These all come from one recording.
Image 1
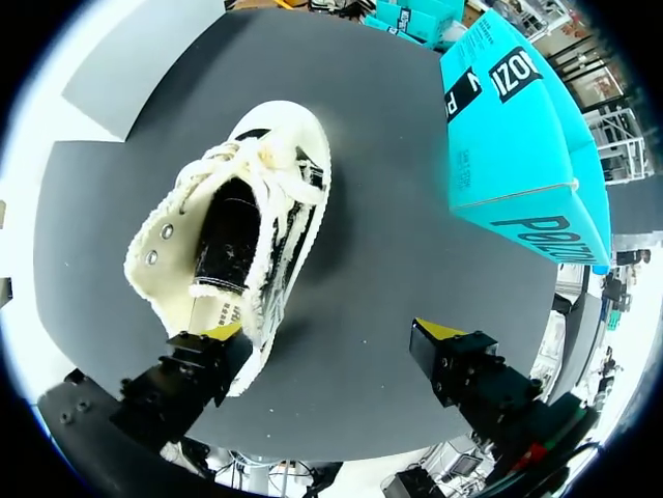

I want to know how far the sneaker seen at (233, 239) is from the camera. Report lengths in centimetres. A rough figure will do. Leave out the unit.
12
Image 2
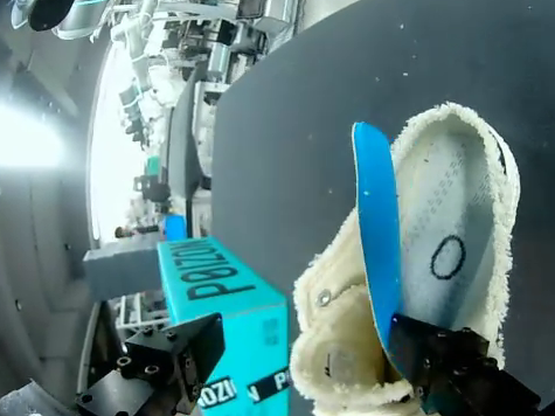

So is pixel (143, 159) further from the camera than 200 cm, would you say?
Yes
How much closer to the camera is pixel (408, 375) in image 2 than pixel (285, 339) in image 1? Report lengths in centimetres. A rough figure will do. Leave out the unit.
13
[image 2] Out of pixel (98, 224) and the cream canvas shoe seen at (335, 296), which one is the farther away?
pixel (98, 224)
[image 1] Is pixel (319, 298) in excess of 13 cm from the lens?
Yes
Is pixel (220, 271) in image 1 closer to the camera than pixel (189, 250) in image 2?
Yes
